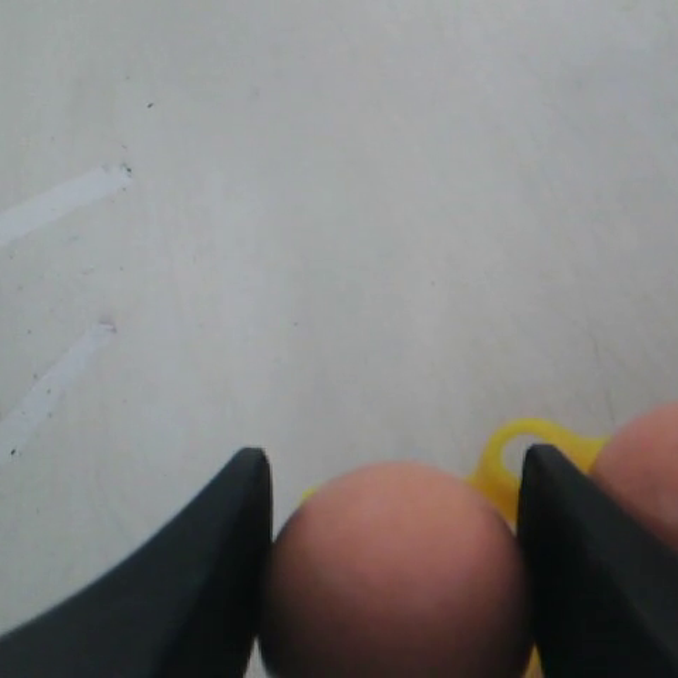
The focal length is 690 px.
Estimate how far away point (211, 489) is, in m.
0.100
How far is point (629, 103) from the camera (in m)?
0.235
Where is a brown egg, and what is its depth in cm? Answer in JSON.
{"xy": [396, 578], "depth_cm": 9.0}
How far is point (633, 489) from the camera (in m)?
0.103
